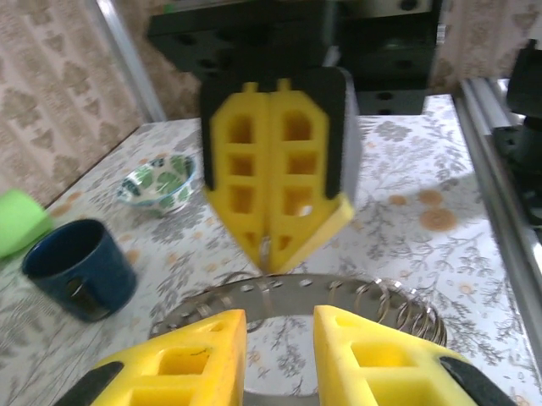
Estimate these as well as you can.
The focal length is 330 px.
1. How much distance separates the camera from the dark blue mug? (Unit: inches) Round it.
13 inches
2. Gripper needs to go left or right to reach the dark blue mug?
left
